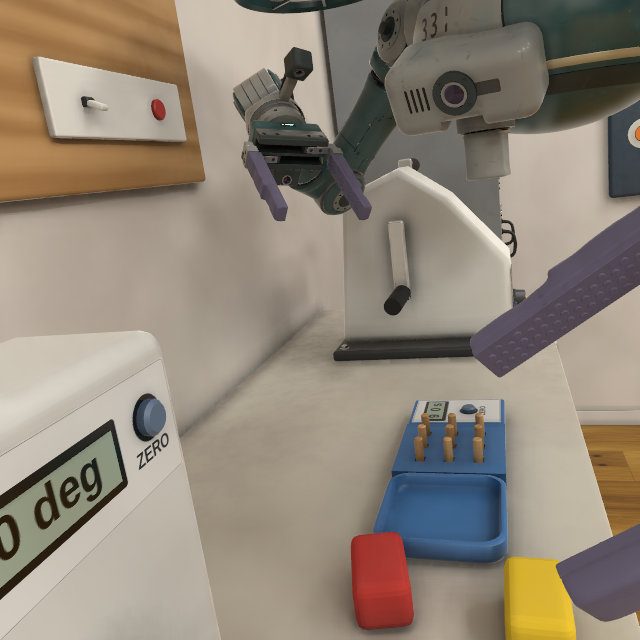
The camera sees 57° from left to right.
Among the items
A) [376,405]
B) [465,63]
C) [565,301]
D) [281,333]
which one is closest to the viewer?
[565,301]

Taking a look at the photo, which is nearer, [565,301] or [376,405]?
[565,301]

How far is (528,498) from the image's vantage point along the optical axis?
1.952 ft

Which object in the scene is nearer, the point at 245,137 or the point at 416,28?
the point at 416,28

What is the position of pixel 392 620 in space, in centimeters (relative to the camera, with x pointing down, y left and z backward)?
(22.9, -5.5, -44.4)

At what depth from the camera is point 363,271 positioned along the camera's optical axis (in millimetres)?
1093

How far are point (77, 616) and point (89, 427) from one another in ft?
0.246

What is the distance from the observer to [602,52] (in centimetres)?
51.0

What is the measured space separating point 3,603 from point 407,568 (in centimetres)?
33.6

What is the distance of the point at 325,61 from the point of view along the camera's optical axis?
67.70 inches

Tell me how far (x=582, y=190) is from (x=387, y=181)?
1.612m

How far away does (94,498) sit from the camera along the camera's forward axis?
24.7 centimetres

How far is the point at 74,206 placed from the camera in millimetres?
678

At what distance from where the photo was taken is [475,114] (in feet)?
1.753

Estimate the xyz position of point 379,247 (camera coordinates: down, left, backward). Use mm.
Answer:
(-133, -109, -1072)

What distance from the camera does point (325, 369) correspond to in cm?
107.5

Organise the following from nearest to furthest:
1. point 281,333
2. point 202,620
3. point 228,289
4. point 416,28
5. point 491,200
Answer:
point 202,620, point 416,28, point 228,289, point 281,333, point 491,200

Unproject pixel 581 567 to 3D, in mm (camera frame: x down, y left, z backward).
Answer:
(61, -64, -144)

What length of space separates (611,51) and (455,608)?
0.488 meters

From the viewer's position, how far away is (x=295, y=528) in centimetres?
59.8

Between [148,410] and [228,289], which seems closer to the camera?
[148,410]

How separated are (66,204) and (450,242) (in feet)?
2.089

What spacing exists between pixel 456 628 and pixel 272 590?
0.160 m
